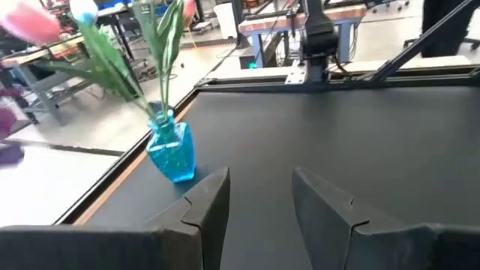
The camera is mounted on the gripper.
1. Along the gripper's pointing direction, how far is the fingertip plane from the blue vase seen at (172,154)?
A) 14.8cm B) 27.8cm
B) 27.8cm
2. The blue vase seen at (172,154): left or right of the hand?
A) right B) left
B) left
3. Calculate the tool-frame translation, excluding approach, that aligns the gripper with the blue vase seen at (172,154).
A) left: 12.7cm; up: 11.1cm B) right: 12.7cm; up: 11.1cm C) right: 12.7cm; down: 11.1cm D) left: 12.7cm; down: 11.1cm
D) left: 12.7cm; down: 11.1cm
